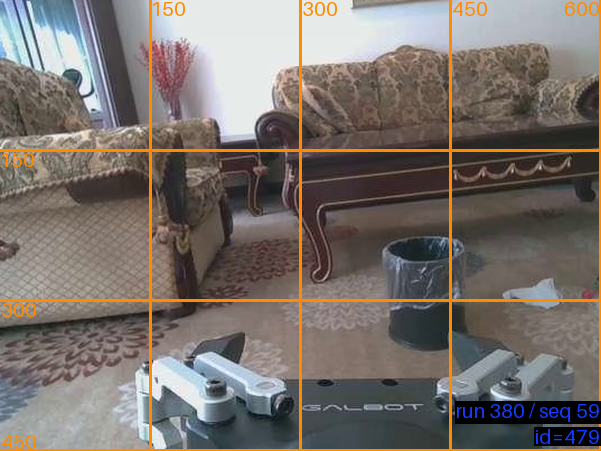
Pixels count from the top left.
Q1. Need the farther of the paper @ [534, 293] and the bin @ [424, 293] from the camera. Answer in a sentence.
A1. The paper is the more distant one.

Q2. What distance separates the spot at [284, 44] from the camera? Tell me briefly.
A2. Depth: 350 cm.

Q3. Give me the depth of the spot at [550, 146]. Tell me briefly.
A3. 161 cm.

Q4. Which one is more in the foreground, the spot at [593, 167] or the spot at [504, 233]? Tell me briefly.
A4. Should be the spot at [593, 167].

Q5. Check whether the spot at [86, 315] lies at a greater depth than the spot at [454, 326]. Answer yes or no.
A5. yes

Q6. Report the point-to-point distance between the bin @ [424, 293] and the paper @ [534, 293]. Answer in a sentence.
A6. That's roughly 48 cm.

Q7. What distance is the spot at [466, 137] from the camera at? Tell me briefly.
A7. 158 cm or so.

